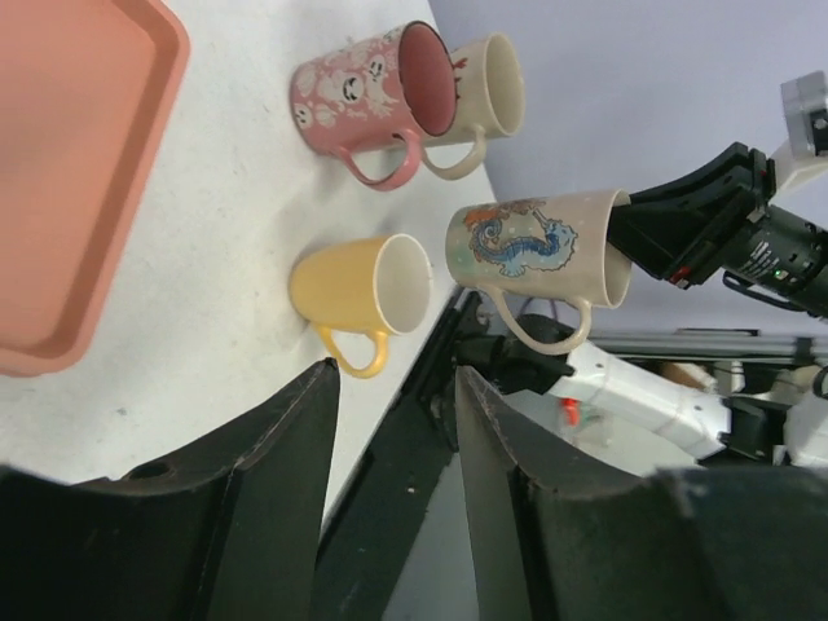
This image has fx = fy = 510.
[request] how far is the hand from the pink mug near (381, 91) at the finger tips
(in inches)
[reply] 11.6 in
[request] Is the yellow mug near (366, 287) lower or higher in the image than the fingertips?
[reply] higher
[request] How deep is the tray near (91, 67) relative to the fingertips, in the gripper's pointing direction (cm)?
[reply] 21.0 cm
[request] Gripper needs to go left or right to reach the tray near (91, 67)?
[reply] left
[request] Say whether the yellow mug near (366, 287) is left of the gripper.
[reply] yep
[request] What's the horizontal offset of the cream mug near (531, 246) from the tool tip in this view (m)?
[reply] right 0.094 m
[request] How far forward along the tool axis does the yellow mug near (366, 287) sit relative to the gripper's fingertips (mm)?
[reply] 170 mm
